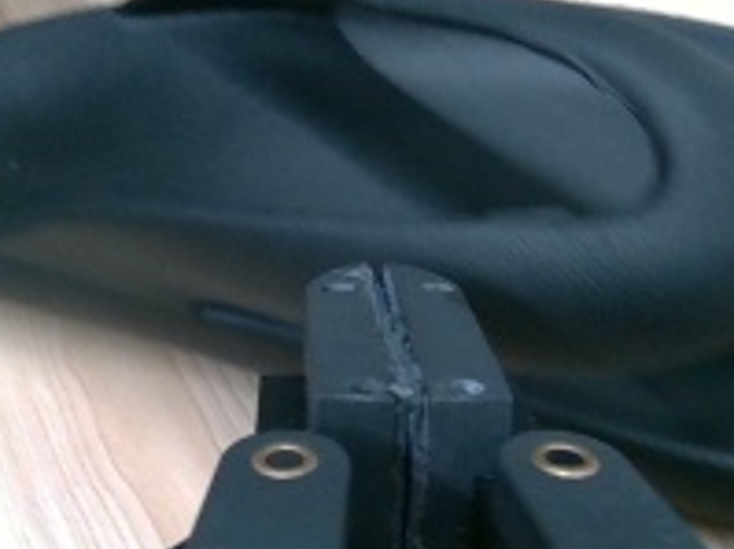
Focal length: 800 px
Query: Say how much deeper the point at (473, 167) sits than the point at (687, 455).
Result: Roughly 3.7 cm.
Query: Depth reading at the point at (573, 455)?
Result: Roughly 7.3 cm.
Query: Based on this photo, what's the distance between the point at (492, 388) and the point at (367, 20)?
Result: Roughly 12.0 cm.
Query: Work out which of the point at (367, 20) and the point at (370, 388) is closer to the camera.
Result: The point at (370, 388).
